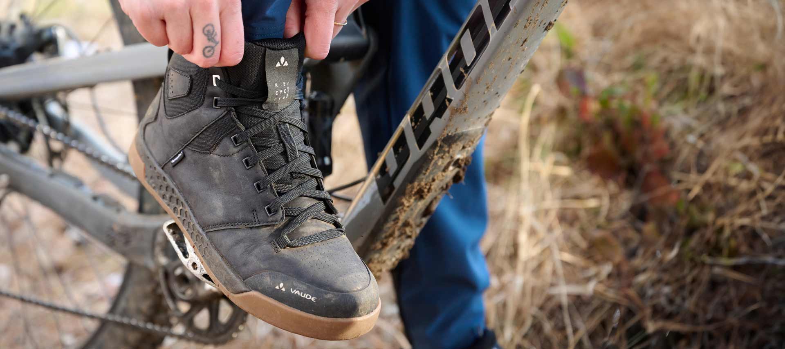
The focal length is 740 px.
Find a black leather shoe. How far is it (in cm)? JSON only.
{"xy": [254, 193], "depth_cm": 60.7}
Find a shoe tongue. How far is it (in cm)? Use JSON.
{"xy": [271, 69], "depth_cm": 59.2}
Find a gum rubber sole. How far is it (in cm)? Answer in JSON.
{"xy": [265, 302], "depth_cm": 58.6}
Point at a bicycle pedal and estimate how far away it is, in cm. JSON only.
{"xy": [186, 252], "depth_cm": 66.5}
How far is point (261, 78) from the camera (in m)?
0.601
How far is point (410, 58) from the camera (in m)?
0.759
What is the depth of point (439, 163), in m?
0.665
